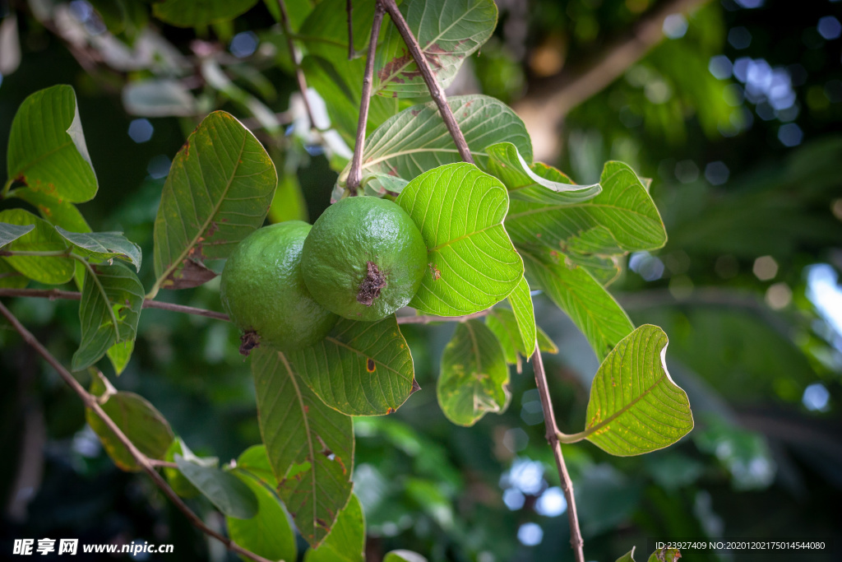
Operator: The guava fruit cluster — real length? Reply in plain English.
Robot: It measures roughly 8.6cm.
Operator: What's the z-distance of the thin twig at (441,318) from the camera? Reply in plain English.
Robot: It's 35.6cm away.
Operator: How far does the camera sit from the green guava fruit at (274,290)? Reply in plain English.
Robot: I'd estimate 27.1cm.
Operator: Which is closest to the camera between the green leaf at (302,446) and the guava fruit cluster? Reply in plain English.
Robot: The guava fruit cluster is closer to the camera.
